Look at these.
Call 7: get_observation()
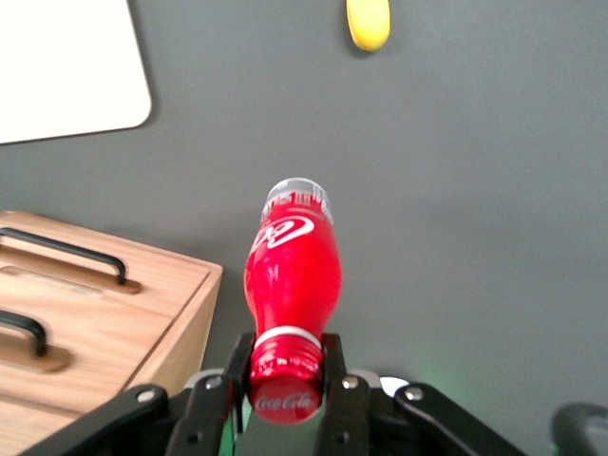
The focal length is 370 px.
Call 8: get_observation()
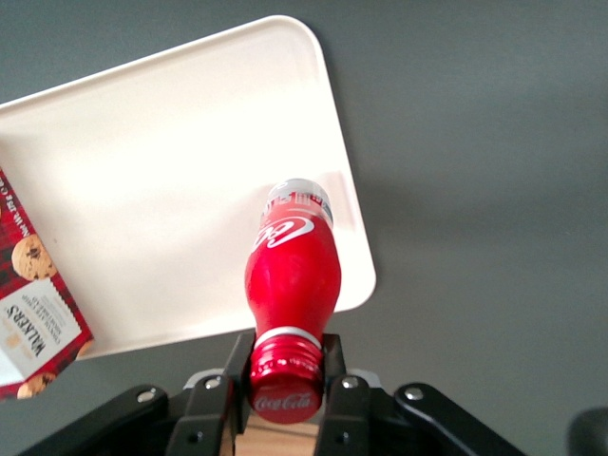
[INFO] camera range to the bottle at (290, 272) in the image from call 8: 154 millimeters
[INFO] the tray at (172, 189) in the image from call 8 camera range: 343 millimeters
